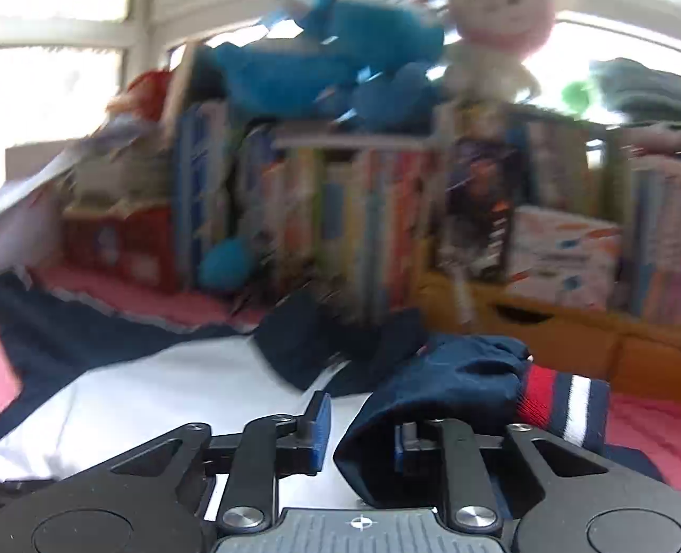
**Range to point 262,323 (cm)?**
38.2

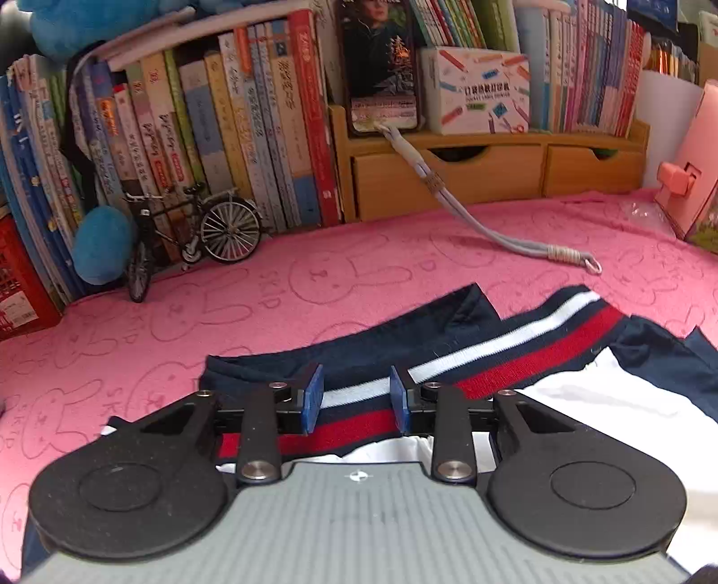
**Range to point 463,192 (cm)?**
33.3

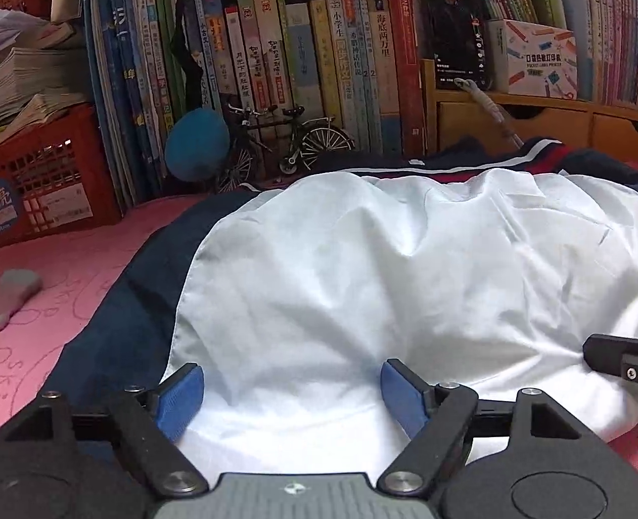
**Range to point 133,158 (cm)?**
36.3

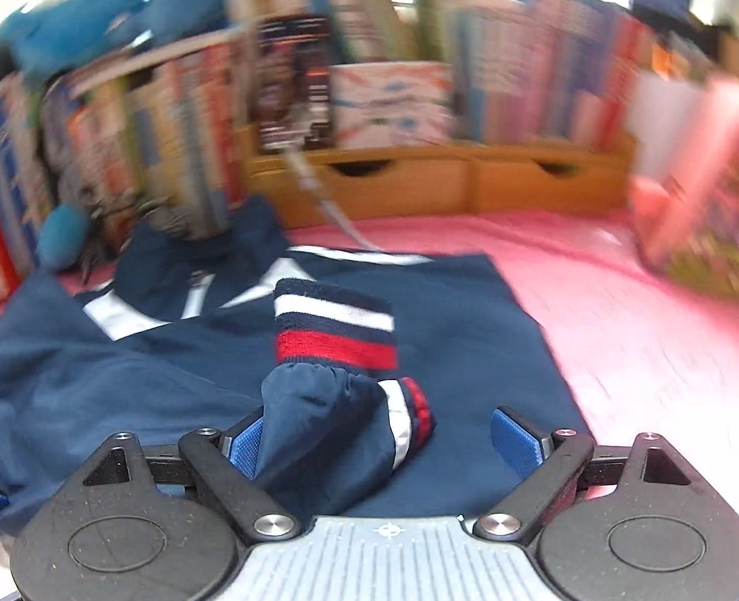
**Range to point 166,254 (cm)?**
31.5

